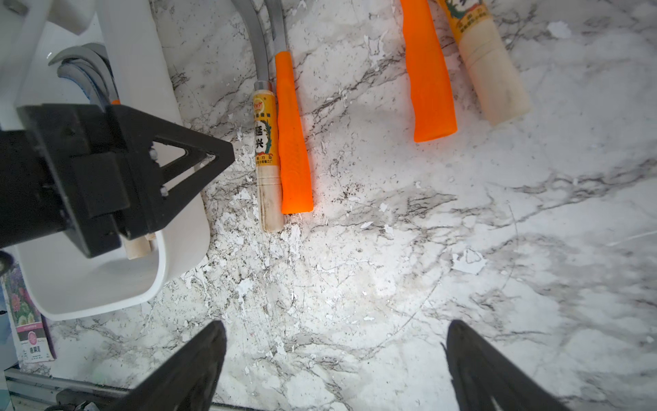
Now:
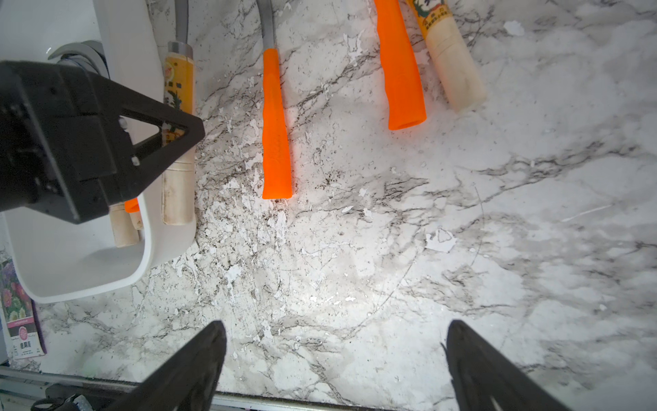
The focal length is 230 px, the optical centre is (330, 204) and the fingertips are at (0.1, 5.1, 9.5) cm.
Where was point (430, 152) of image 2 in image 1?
[459, 166]
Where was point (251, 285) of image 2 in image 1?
[263, 300]
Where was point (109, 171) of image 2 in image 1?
[122, 206]
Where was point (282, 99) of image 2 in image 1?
[297, 106]
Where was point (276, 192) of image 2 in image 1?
[295, 206]
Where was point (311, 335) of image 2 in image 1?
[327, 354]
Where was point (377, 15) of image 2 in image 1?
[402, 15]
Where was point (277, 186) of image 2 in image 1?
[296, 199]
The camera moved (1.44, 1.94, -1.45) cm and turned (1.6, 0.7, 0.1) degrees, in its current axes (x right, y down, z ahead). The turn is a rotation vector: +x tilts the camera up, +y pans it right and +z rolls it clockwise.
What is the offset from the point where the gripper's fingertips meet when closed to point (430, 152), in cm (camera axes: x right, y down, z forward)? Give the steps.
Match in image 1: (459, 166)
Lens distortion: small
Corrected for the turn = (459, 166) rotated by (-1.6, -0.7, -0.1) degrees = (455, 173)
Parallax in x = 455 - 430 = 25 px
Pixels from centre = 455 - 330 = 125 px
Depth = (focal length * move right - pixels from centre * move ahead) / parallax = (230 * 1.44 - 125 * (-1.45)) / 25 = (331.2 - (-181.25)) / 25 = 512.45 / 25 = 20.5 cm
Right of the camera ≈ 8.9 cm
Down from the camera ≈ -4.3 cm
From the fingertips = (right, down, depth) - fingertips = (8.9, -4.3, 20.5) - (0.1, 5.1, 9.5) = (8.8, -9.4, 11.0) cm
Would the fingertips close on that exact spot? no
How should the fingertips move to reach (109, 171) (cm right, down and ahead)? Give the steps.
Match in image 1: (122, 206)
Lens distortion: small
Corrected for the turn = (122, 206) rotated by (-1.6, -0.7, -0.1) degrees = (117, 213)
Parallax in y = 213 - 171 = 42 px
Pixels from centre = 213 - 204 = 9 px
Depth = (focal length * move down - pixels from centre * move ahead) / parallax = (230 * 1.94 - 9 * (-1.45)) / 42 = (446.2 - (-13.05)) / 42 = 459.25 / 42 = 10.9 cm
Right of the camera ≈ -10.5 cm
Down from the camera ≈ -1.4 cm
From the fingertips = (right, down, depth) - fingertips = (-10.5, -1.4, 10.9) - (0.1, 5.1, 9.5) = (-10.6, -6.5, 1.4) cm
Would the fingertips close on that exact spot? no
